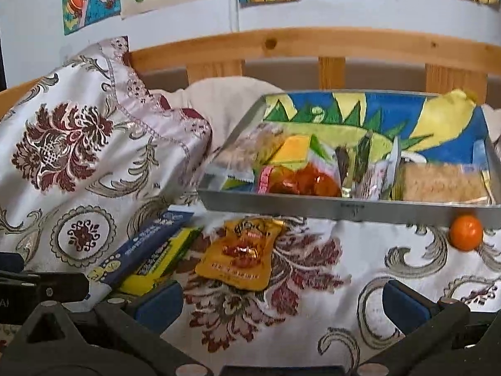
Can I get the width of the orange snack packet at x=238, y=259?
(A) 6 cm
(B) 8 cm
(A) 6 cm

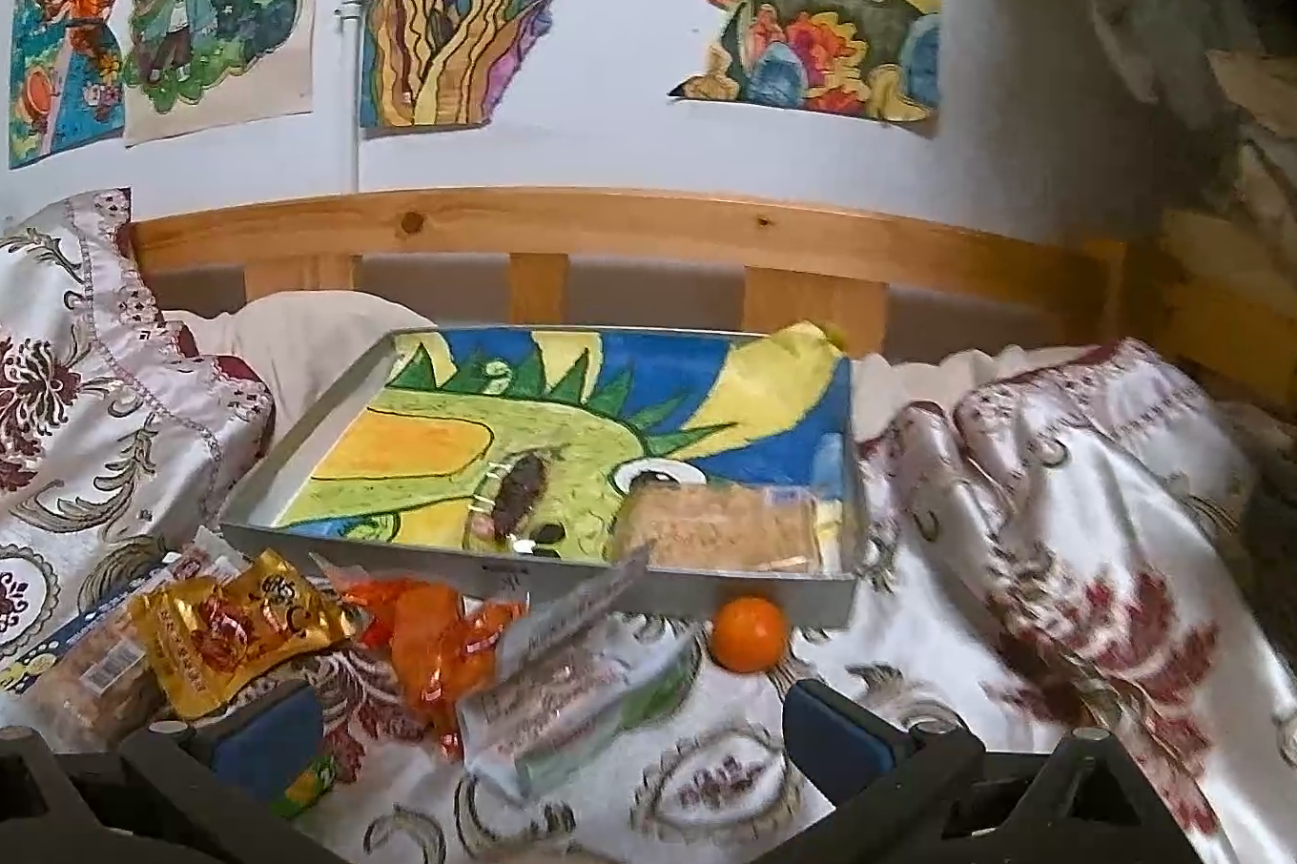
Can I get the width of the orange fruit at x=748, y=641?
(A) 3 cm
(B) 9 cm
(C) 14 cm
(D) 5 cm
(A) 3 cm

